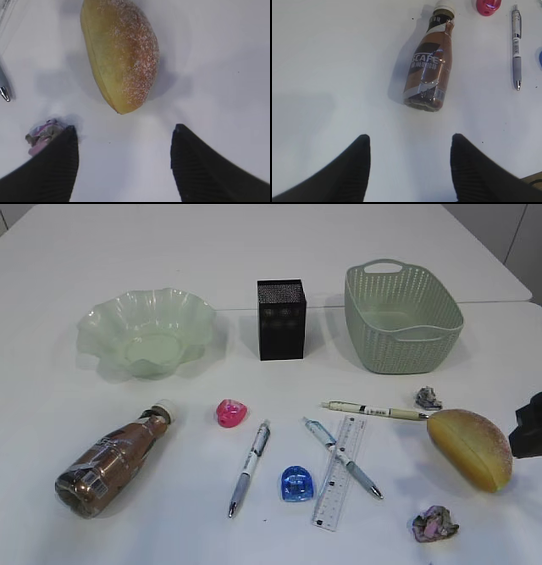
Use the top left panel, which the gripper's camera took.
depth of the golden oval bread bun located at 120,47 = 17.3 cm
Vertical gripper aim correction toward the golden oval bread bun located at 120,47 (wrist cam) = Up
